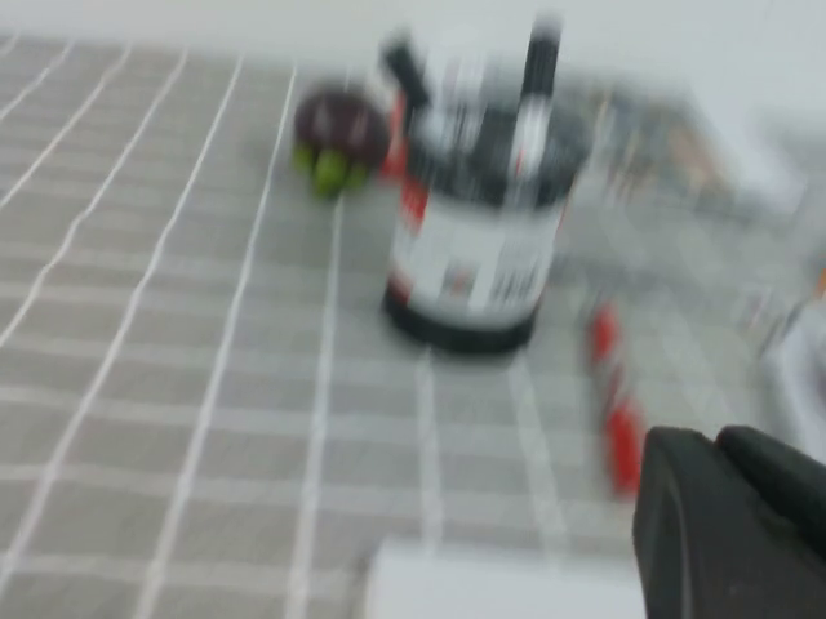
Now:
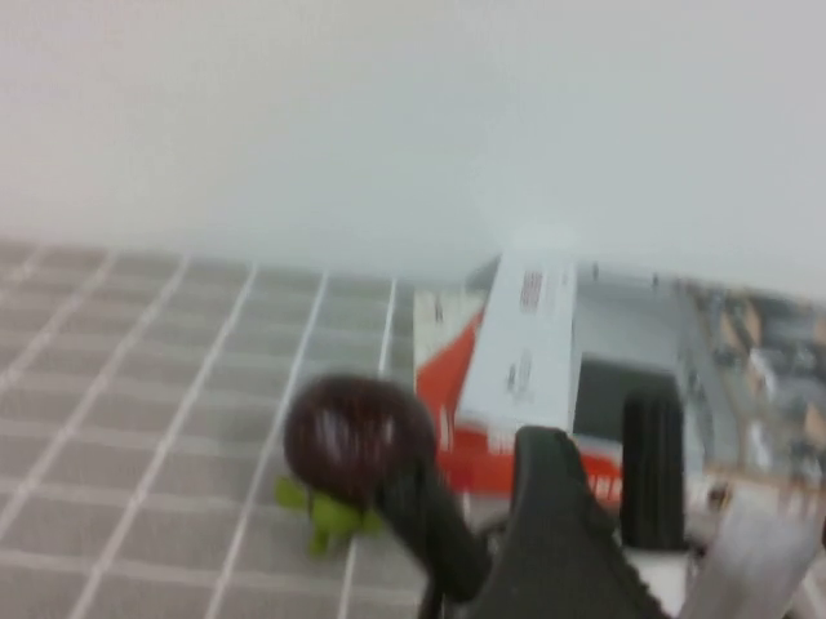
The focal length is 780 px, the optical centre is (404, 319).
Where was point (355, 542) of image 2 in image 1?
[341, 199]
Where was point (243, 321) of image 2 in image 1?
[240, 88]
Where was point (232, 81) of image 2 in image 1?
out of view
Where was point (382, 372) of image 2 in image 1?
hidden
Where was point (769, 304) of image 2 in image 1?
[628, 80]
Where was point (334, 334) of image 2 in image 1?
hidden
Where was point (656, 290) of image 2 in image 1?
hidden
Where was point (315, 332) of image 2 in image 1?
[296, 96]
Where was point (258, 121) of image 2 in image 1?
out of view
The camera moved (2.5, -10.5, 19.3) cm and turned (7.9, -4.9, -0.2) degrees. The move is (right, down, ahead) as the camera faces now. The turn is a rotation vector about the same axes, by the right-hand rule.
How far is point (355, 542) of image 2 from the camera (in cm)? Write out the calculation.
Same point in image 1: (341, 199)
Lens distortion: small
Corrected for the turn = (341, 199) rotated by (-7.9, 4.9, 0.2) degrees = (409, 308)
Disparity in y = 308 − 542 = -234 px
Pixels from centre = 308 − 319 = -11 px
Depth = (focal length × move down − pixels from centre × move ahead) ÷ disparity = (780 × (-10.5) − (-11) × 19.3) ÷ (-234) = (-8190 − (-212.3)) ÷ (-234) = -7977.7 ÷ (-234) = 34.1 cm
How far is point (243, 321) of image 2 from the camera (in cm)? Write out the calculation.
Same point in image 1: (240, 88)
Lens distortion: small
Corrected for the turn = (240, 88) rotated by (-7.9, 4.9, 0.2) degrees = (313, 203)
Disparity in y = 203 − 321 = -118 px
Pixels from centre = 203 − 319 = -116 px
Depth = (focal length × move down − pixels from centre × move ahead) ÷ disparity = (780 × (-10.5) − (-116) × 19.3) ÷ (-118) = (-8190 − (-2238.8)) ÷ (-118) = -5951.2 ÷ (-118) = 50.4 cm
